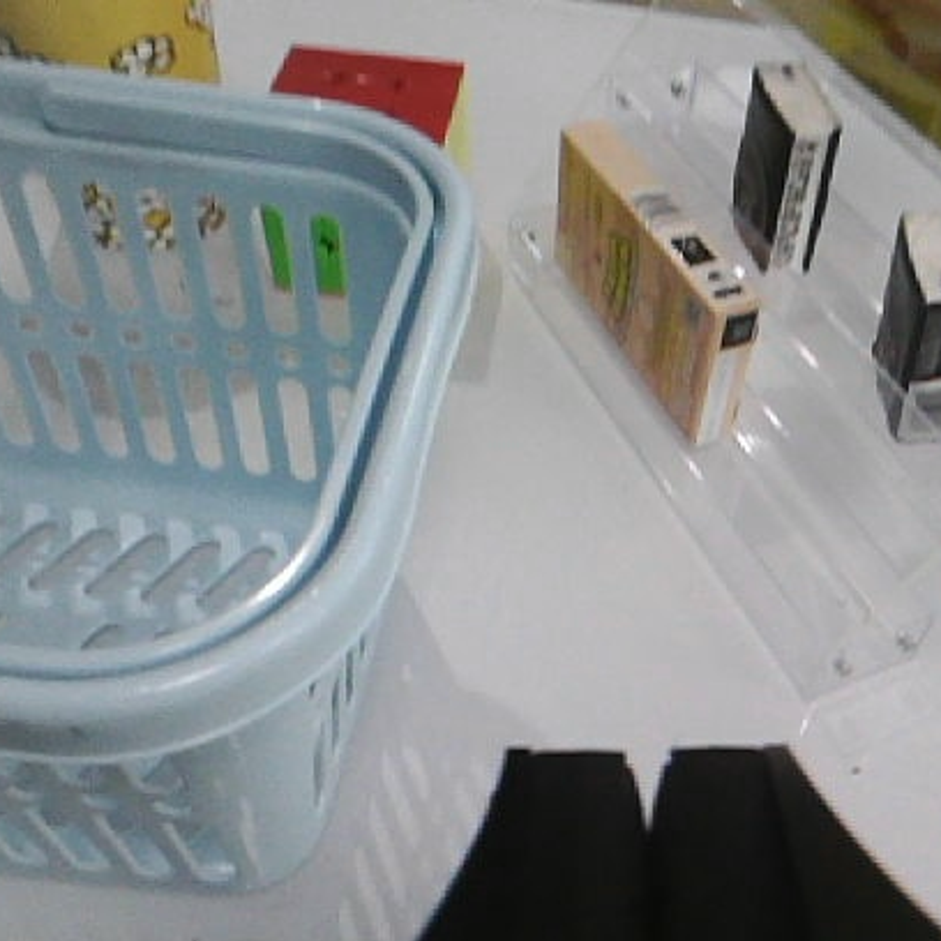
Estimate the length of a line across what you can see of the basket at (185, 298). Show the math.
Real size ≈ 25.1 cm
Edge pixels: (162, 884), (188, 87)
Size in the image = sqrt((188 - 162)^2 + (884 - 87)^2) = 797 px
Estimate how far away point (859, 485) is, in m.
0.54
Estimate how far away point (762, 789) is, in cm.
10.6
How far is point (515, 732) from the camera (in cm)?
43.3
